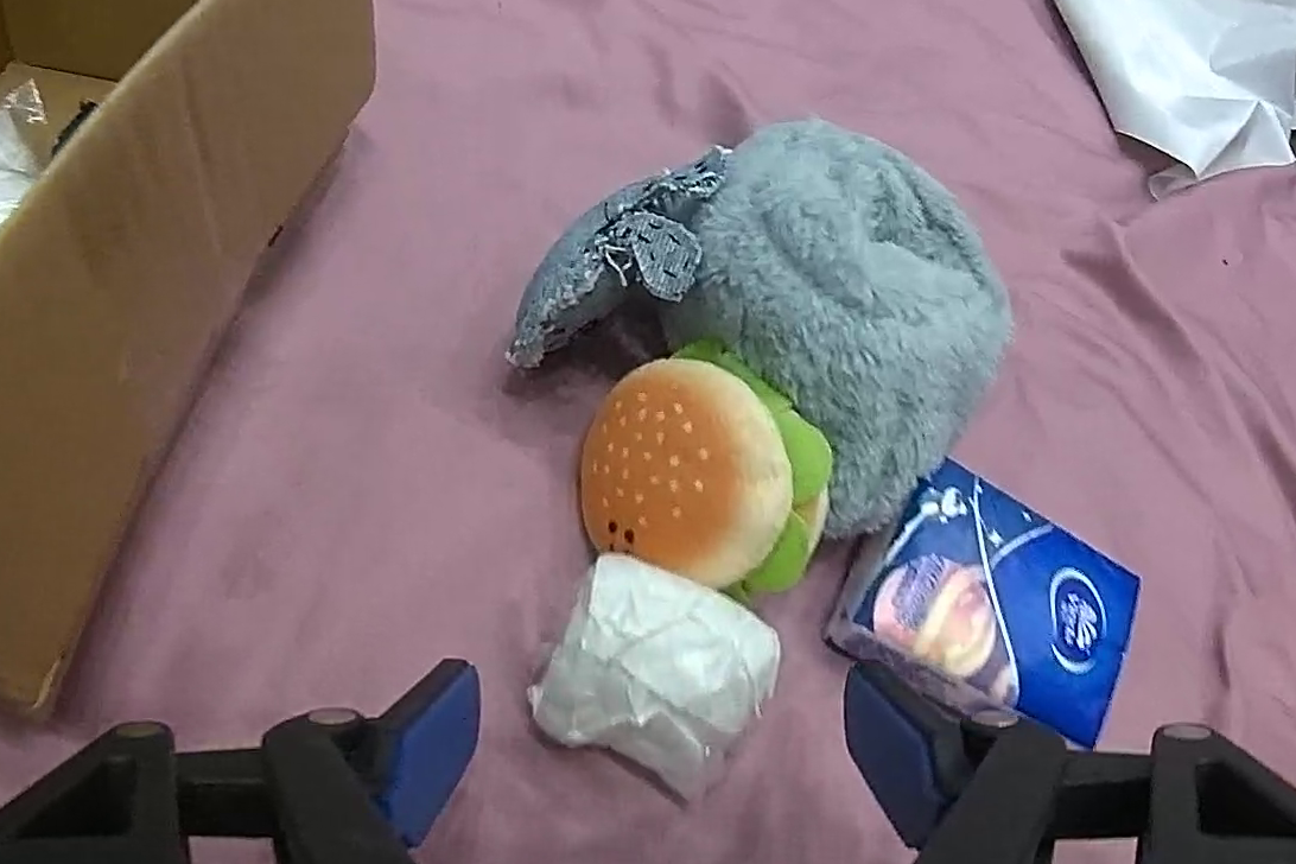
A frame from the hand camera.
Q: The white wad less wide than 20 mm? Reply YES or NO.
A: NO
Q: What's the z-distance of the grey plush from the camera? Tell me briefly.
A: Estimated at 170 mm.
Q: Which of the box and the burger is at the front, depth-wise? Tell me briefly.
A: the box
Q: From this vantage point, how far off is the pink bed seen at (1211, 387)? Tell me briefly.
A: Around 279 mm.
